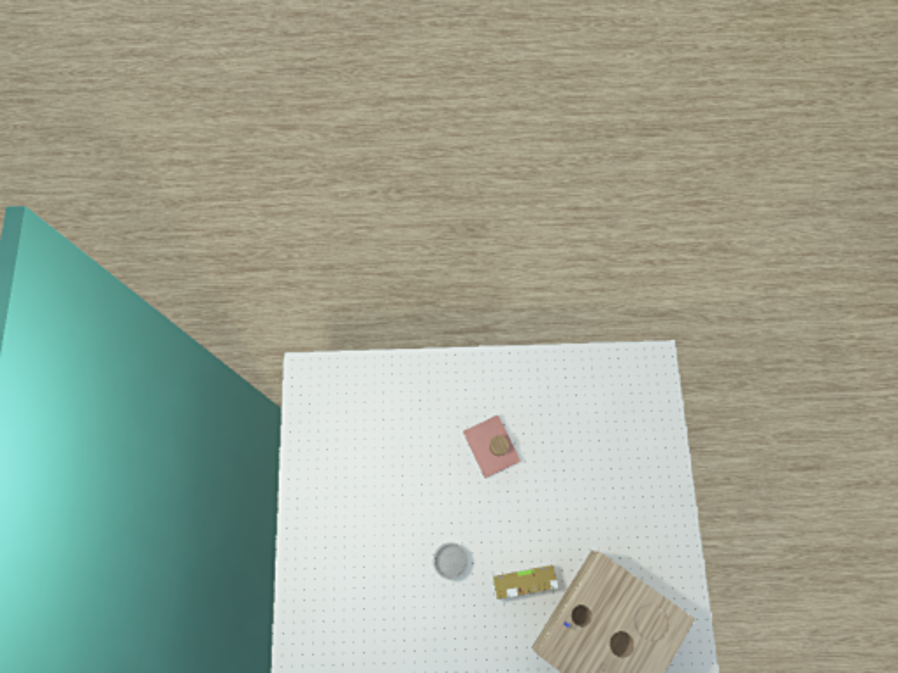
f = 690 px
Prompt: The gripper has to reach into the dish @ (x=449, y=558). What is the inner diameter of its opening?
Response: 2.0 inches

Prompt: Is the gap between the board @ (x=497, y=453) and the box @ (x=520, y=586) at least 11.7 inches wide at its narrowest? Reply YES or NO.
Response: NO

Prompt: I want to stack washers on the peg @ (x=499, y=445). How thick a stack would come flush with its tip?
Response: 0.8 inches

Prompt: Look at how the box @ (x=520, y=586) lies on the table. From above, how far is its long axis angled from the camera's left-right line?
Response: 10°

